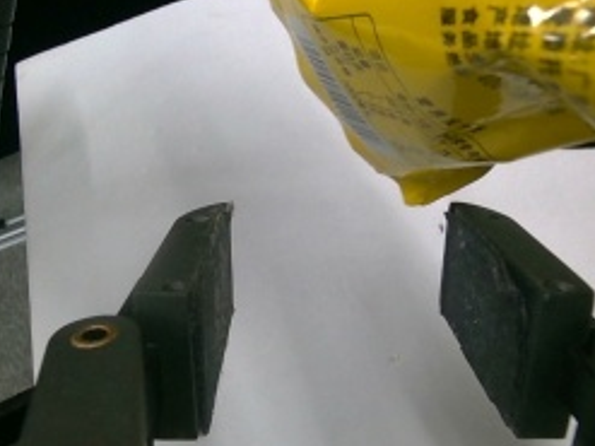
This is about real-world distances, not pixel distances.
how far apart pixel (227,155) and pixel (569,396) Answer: About 19.4 cm
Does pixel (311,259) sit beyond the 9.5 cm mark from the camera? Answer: Yes
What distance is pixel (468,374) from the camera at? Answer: About 16.3 cm
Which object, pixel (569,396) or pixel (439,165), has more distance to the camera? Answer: Pixel (439,165)
